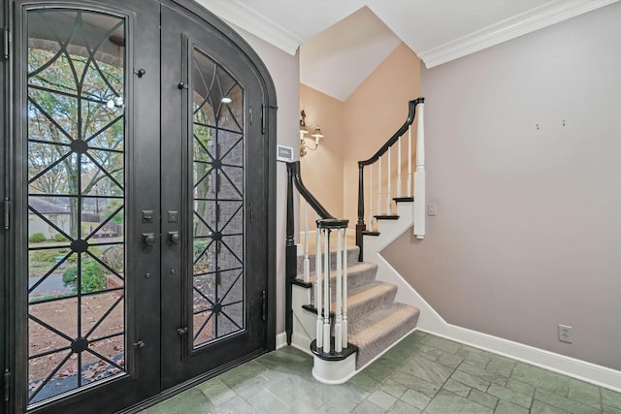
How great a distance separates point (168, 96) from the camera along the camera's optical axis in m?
1.81

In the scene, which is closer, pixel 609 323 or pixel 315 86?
pixel 609 323

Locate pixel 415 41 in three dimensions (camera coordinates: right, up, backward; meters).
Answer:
(0.99, 1.56, -2.65)

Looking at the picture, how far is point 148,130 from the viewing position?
5.69ft

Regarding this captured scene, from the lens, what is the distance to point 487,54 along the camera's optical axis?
8.25 ft

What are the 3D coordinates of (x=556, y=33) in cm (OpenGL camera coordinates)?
(191, 135, -220)

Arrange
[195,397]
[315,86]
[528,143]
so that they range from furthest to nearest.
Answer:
[315,86] → [528,143] → [195,397]

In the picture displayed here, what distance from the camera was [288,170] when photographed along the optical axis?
2.55m

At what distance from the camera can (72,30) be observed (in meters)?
1.49

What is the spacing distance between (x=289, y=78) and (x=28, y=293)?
2329 millimetres

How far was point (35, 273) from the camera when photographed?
139 centimetres

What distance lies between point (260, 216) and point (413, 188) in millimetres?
1701

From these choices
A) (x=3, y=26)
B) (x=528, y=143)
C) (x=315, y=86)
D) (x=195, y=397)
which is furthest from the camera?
(x=315, y=86)

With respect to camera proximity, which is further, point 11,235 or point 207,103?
point 207,103

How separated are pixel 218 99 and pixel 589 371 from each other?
10.9 feet

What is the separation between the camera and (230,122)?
7.04 ft

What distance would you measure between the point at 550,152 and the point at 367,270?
1.90 metres

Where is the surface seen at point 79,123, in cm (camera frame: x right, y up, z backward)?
(-124, 45, -151)

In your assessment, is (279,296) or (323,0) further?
(279,296)

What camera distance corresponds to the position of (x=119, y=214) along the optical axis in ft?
5.39

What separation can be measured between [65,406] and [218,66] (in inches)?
87.9

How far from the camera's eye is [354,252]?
3217mm

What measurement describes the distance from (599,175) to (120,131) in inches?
126
